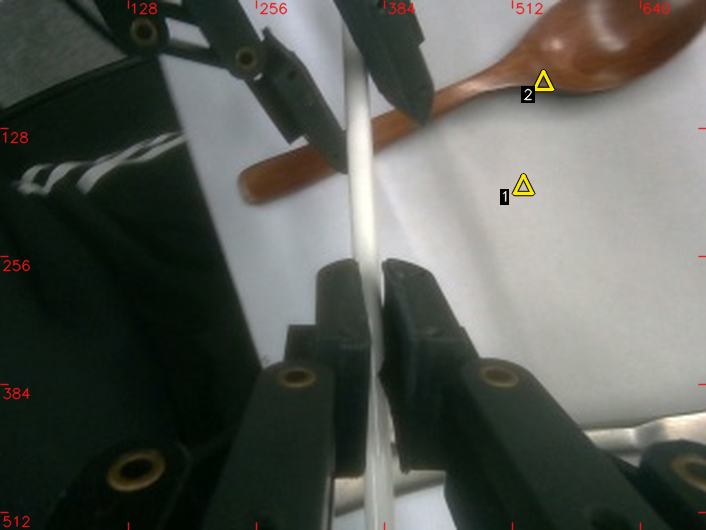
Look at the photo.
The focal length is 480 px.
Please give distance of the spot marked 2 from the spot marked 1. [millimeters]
38mm
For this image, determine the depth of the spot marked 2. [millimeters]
177mm
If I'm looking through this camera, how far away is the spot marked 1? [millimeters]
183mm
